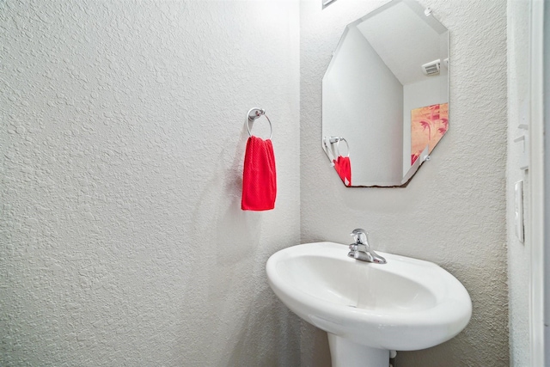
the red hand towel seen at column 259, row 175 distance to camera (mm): 1081
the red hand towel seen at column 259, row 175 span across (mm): 135
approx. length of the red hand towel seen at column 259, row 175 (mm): 290
